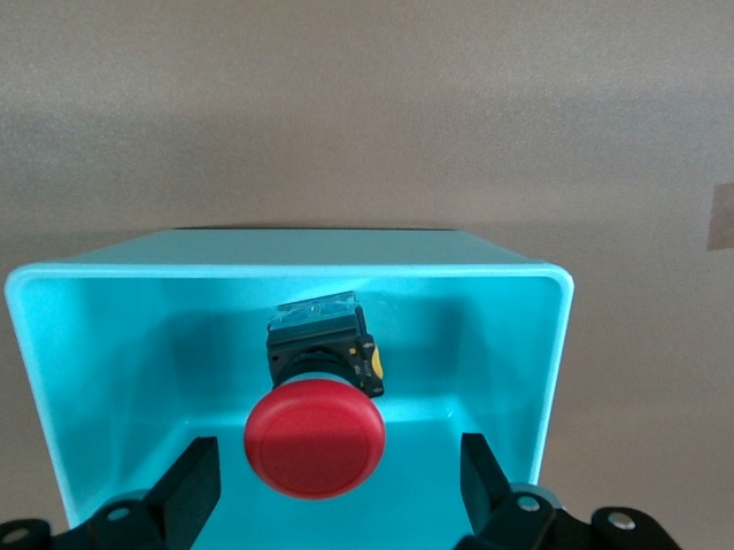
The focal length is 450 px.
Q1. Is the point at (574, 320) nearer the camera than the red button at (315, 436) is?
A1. Nope

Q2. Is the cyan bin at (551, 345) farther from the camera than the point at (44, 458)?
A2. Nope

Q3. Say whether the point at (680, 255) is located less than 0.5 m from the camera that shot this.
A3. Yep

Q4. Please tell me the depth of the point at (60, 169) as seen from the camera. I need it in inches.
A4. Roughly 6.5 in.

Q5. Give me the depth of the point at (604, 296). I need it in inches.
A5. The point at (604, 296) sits about 7.8 in away.

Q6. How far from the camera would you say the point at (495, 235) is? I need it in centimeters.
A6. 18.5 cm, roughly.

